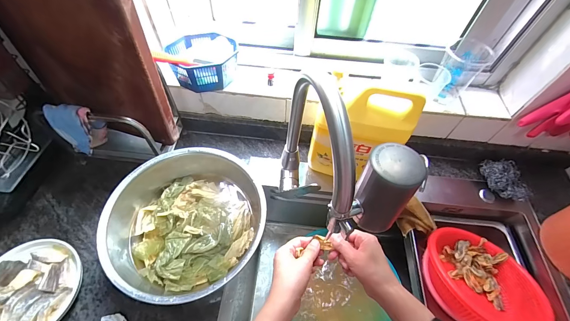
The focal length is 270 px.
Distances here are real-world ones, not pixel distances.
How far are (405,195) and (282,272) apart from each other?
190mm

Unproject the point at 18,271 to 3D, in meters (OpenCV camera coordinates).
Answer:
(-0.478, 0.198, 0.478)

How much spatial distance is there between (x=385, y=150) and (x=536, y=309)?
53.2 cm

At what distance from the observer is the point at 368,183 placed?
0.967 feet

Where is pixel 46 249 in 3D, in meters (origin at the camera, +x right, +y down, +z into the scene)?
(-0.450, 0.167, 0.502)

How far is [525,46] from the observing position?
0.540m

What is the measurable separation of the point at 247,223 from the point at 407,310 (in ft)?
1.025

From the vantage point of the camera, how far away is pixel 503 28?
0.589m

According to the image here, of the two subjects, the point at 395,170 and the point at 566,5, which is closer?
the point at 395,170

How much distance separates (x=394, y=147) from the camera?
299 mm

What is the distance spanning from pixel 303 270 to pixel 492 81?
2.023 feet

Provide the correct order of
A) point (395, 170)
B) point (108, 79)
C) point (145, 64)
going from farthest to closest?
point (108, 79), point (145, 64), point (395, 170)

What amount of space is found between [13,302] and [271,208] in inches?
21.38

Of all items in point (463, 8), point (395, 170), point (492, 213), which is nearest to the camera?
point (395, 170)

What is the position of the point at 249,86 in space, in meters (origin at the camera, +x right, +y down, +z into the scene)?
(-0.081, -0.168, 0.604)

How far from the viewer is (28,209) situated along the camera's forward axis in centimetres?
57.2

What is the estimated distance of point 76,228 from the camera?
21.55 inches

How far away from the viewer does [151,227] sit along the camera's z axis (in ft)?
1.730

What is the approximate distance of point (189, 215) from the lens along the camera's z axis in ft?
1.740

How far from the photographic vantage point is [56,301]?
0.456 metres

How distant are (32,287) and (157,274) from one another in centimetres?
21.9

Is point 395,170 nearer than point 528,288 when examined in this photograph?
Yes

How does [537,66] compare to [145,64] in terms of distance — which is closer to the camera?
[145,64]
